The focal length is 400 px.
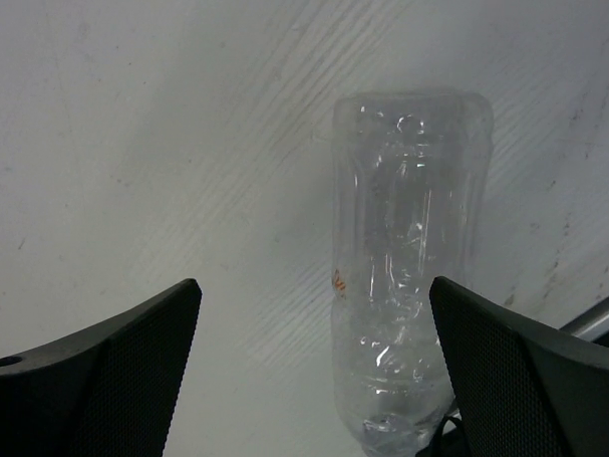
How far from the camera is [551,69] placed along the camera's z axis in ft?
0.56

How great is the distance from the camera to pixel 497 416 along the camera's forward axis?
0.301ft

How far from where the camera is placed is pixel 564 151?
0.587 feet

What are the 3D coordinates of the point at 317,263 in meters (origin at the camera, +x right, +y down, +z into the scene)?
(0.008, 0.020, 0.227)

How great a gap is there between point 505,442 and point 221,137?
18.3 centimetres

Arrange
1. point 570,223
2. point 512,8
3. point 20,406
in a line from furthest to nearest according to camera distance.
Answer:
point 570,223, point 512,8, point 20,406

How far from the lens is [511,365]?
85 millimetres

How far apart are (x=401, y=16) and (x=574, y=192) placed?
0.12m

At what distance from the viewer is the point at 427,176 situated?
7.73 inches

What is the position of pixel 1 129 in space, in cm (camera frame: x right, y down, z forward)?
(-18.1, -5.9, 24.0)

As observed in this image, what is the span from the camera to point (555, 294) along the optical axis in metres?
0.20

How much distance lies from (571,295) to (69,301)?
315 millimetres

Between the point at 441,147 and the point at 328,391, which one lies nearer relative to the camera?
the point at 441,147

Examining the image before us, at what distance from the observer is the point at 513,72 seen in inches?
6.80

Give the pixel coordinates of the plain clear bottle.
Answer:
[406,275]

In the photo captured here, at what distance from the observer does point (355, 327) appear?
0.24 meters

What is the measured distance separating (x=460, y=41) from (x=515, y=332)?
0.14 meters

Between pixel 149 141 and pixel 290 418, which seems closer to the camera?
pixel 149 141
